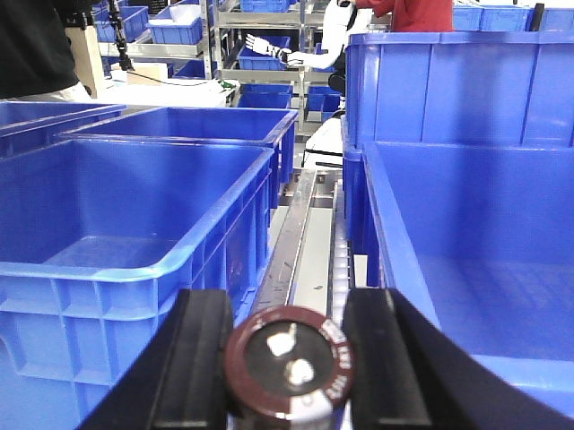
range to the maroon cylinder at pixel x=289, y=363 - 3 in
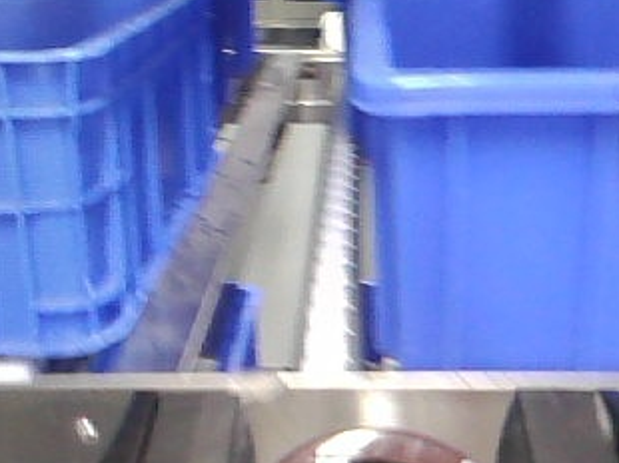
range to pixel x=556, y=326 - 19 in
